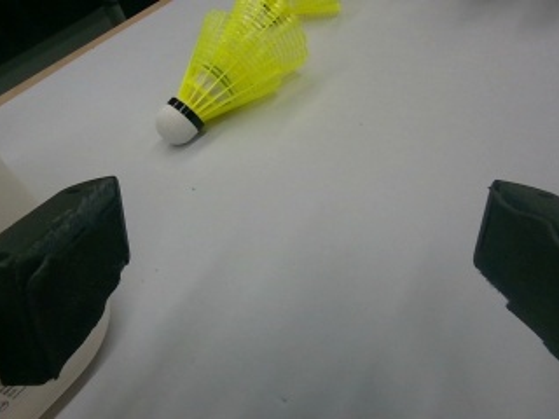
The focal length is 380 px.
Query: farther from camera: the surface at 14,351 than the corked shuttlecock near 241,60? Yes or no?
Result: No
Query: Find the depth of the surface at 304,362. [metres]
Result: 0.132
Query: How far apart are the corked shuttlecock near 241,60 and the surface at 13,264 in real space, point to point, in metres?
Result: 0.207
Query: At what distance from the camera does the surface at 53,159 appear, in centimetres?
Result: 26.9
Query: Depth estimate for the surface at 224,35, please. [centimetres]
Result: 23.5
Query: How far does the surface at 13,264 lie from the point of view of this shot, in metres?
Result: 0.059
